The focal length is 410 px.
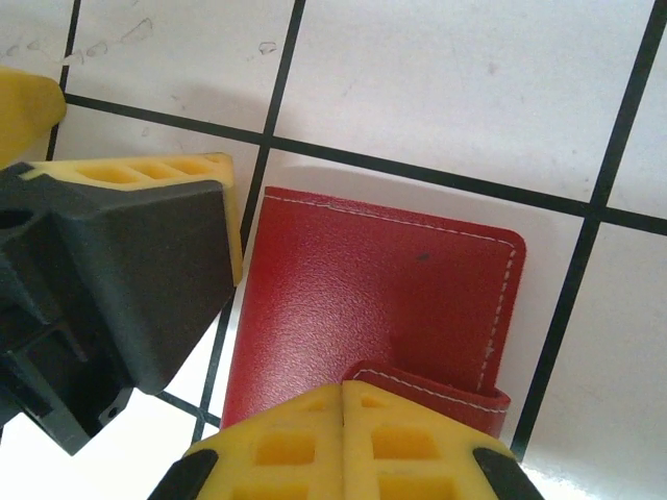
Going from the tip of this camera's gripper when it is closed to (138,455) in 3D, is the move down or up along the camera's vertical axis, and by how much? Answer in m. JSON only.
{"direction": "down", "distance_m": 0.045}

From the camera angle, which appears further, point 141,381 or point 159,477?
point 159,477

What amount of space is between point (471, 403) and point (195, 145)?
122mm

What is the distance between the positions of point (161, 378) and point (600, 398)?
115 mm

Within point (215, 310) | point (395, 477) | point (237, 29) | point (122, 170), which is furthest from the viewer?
point (237, 29)

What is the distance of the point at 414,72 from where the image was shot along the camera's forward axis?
0.122m

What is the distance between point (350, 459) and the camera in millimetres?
60

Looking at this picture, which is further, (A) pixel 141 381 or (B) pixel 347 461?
(A) pixel 141 381

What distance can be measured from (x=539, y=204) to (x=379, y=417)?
0.244 ft

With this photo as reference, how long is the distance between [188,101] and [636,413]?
168mm

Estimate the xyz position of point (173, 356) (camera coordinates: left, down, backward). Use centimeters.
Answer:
(4.1, 2.6, -10.6)

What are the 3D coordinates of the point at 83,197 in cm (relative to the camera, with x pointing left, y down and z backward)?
(4.5, -1.0, -7.4)

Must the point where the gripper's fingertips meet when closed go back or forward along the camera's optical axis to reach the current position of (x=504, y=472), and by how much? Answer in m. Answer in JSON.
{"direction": "back", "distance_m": 0.037}

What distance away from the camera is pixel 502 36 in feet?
0.372

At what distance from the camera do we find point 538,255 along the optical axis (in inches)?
4.39

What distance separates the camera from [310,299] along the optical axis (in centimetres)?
10.9

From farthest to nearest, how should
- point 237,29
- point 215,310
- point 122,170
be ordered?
point 237,29 → point 215,310 → point 122,170

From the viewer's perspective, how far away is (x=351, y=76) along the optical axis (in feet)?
0.420

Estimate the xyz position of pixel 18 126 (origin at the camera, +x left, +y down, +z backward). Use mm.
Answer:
(122, -49, -158)

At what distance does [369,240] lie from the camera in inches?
4.01

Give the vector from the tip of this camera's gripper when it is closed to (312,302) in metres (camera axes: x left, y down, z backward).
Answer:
(0.008, -0.022, -0.015)

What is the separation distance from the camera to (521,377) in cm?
11.3

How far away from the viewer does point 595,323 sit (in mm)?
107

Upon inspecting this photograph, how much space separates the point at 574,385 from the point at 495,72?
0.290 ft

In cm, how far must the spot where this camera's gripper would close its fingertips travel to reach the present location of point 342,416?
2.0

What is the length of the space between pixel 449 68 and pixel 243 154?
7.1 centimetres

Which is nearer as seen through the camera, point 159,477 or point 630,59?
point 630,59
